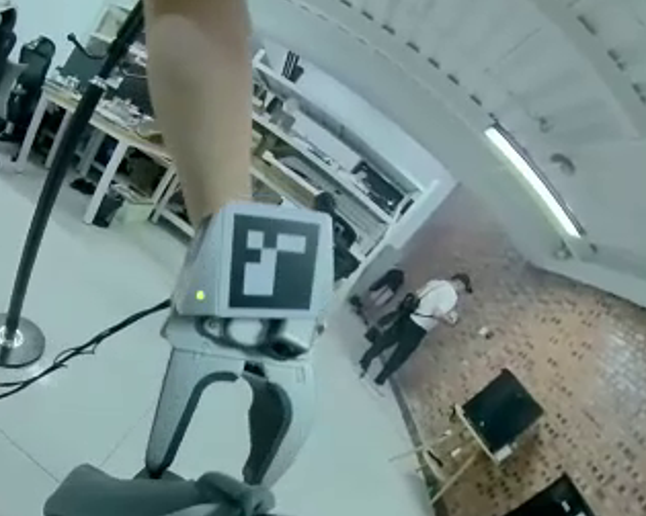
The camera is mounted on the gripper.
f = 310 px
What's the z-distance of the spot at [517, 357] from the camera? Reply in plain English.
Seen from the camera, the spot at [517, 357] lies at a depth of 2.91 m.
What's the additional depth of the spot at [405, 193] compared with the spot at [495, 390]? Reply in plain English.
The depth of the spot at [405, 193] exceeds that of the spot at [495, 390] by 1.27 m.
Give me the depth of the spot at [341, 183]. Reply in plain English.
The scene depth at the spot at [341, 183] is 3.18 m.
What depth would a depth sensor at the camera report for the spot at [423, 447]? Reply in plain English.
The z-distance from the camera to the spot at [423, 447] is 2.34 m.
